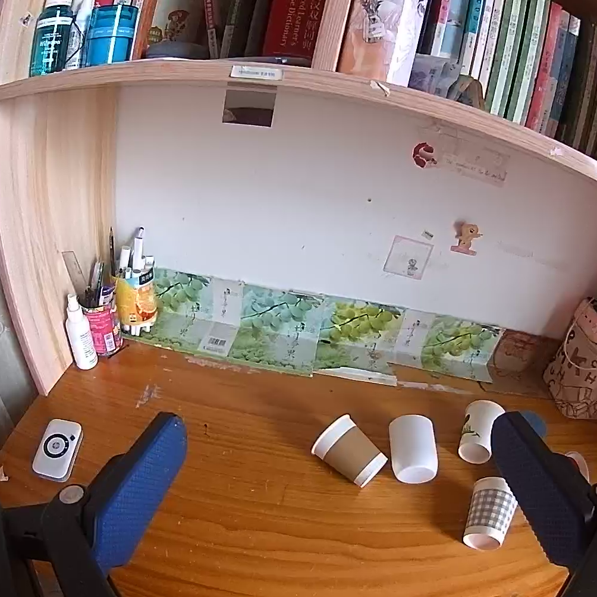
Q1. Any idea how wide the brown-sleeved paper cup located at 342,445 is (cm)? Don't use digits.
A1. Six centimetres

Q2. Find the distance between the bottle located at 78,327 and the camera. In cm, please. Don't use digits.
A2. Forty-seven centimetres

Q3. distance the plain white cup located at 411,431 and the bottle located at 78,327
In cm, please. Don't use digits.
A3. Fifty-three centimetres

